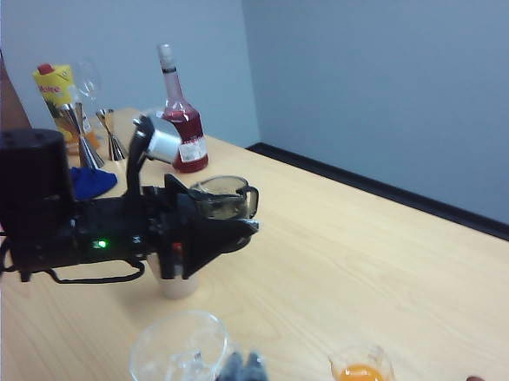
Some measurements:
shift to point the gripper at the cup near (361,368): 8.8 centimeters to the right and 28.2 centimeters down
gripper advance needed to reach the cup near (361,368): 20.7 centimeters
